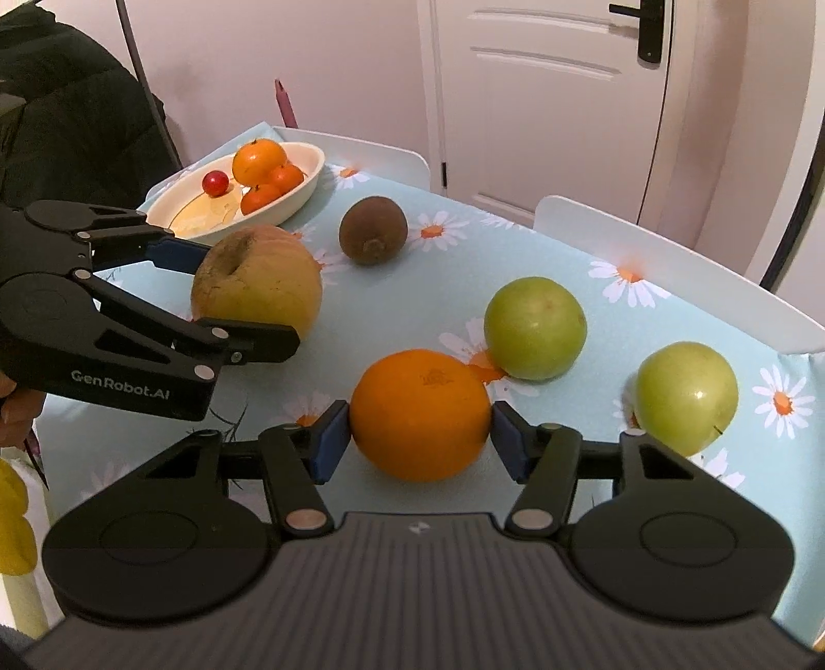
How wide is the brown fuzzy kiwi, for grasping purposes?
2.0 inches.
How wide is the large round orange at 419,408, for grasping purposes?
1.9 inches.
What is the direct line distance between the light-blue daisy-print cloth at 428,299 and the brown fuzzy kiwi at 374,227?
2.5 inches.
